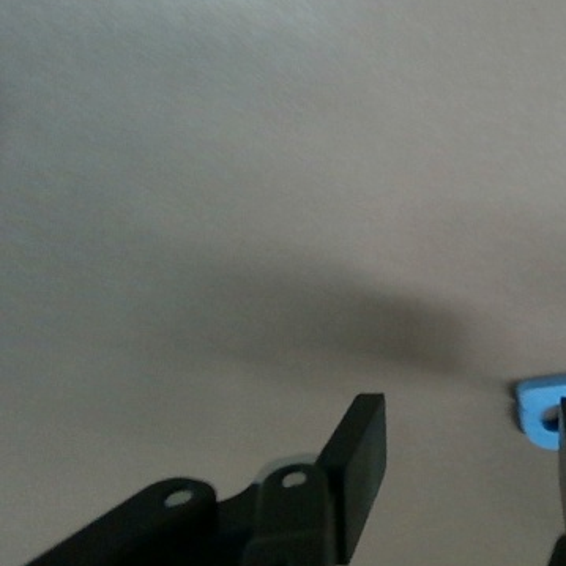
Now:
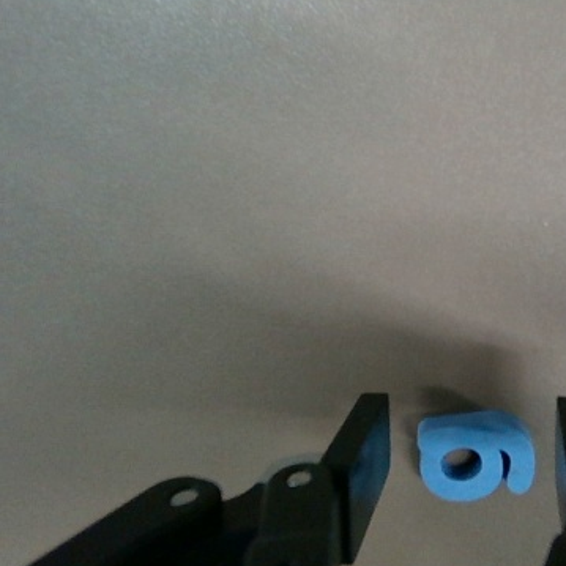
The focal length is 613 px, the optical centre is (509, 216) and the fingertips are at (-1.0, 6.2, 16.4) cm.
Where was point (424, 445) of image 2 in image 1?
[526, 403]
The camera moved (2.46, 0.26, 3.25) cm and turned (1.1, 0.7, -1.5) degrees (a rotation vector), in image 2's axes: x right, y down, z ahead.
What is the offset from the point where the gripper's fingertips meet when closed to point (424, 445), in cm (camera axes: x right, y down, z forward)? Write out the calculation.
Match in image 1: (526, 403)
Lens distortion: small
Without the rotation = (526, 403) rotated by (-1.1, -0.7, 1.5) degrees = (514, 416)
Parallax in x = 514 − 424 = 90 px
Pixels from centre = 514 − 509 = 5 px
Depth = (focal length × move right − pixels from centre × move ahead) ÷ parallax = (613 × 2.46 − 5 × 3.25) ÷ 90 = (1507.98 − 16.25) ÷ 90 = 1491.73 ÷ 90 = 16.6 cm
Right of the camera = (x − centre x) × depth ÷ focal length = (424 − 509) × 16.6 ÷ 613 = -2.3 cm
Down from the camera = (y − centre y) × depth ÷ focal length = (445 − 216) × 16.6 ÷ 613 = 6.2 cm
Offset = (right, down, depth) − fingertips = (-2.3, 6.2, 16.6) − (-1.0, 6.2, 16.4) = (-1.3, 0.0, 0.2) cm
Would the fingertips close on that exact spot? yes
